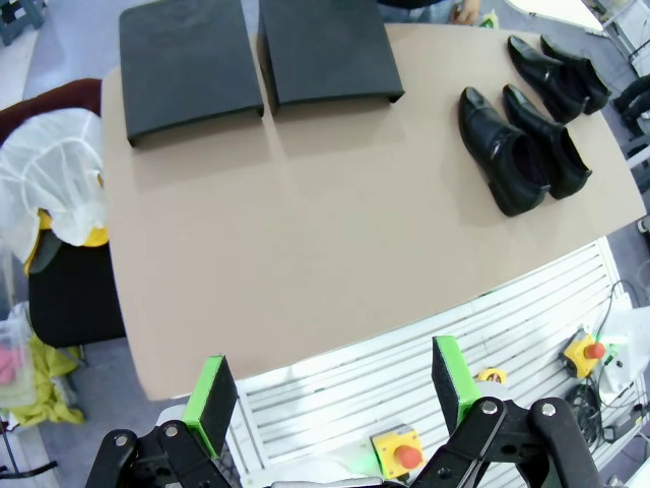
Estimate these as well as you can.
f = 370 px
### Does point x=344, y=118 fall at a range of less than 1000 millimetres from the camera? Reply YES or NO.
YES

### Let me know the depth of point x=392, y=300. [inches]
Roughly 21.4 inches

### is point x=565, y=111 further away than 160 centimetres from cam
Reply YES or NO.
NO

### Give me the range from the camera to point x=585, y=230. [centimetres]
Roughly 65.6 centimetres

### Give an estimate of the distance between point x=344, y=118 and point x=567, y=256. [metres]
Roughly 0.651 metres

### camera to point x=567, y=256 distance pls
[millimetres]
Roughly 795 millimetres

